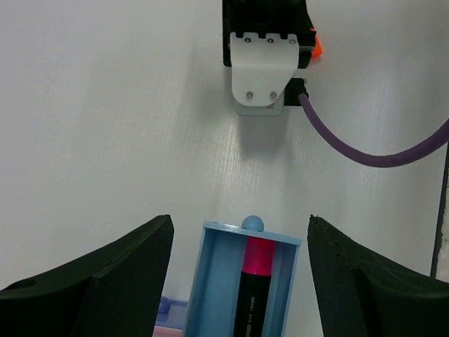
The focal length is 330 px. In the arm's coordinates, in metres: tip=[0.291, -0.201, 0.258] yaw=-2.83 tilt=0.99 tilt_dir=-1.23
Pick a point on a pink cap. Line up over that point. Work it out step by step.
Pink cap: pixel (259, 250)
Spot straight below the gripper: (250, 225)
Error right in the image ≈ 0.006 m
Error up in the image ≈ -0.023 m
Image right, in the arm's axes = (cos(yaw), sin(yaw)) = (cos(-2.83), sin(-2.83)) = (-0.952, -0.307)
Image up, in the arm's axes = (-sin(yaw), cos(yaw)) = (0.307, -0.952)
Move = error right · image right + error up · image up = 0.006 · (-0.952, -0.307) + (-0.023) · (0.307, -0.952) = (-0.013, 0.020) m
Target = tip + move = (0.291, -0.201) + (-0.013, 0.020) = (0.278, -0.181) m
Length of the move = √((-0.013)² + 0.020²) = 0.024 m
Lined up to begin with (within 0.02 m)? 0.024 ≥ 0.02, so no
